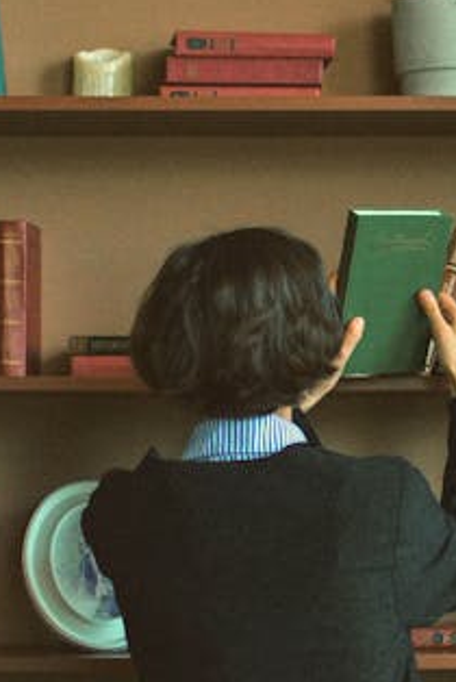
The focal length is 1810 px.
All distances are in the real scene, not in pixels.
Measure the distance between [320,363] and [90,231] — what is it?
41.3 inches

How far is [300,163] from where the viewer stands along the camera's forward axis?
9.93ft

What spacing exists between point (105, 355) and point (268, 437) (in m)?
0.84

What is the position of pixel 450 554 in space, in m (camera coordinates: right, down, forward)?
(0.26, 0.25, 2.07)

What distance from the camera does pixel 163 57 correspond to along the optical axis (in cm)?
302

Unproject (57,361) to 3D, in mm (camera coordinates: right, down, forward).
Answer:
(-283, 35, 3025)

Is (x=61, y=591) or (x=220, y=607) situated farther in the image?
(x=61, y=591)

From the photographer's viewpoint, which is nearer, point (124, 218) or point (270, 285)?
point (270, 285)

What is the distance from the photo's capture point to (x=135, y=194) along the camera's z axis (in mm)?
3027

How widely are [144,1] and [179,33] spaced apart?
23cm

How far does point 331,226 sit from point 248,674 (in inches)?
47.6

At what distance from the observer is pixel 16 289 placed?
2.82 meters

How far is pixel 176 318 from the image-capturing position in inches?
81.0

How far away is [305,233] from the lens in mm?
3020

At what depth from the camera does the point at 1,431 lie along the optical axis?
3018 millimetres

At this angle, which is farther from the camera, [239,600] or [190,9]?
[190,9]

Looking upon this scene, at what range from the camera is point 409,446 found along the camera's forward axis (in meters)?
3.00

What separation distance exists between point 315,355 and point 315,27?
113cm

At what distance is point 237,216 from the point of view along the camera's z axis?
9.93 feet

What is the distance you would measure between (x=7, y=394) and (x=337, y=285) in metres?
0.66

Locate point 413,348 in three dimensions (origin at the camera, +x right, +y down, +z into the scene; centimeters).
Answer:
(27, 1, 266)
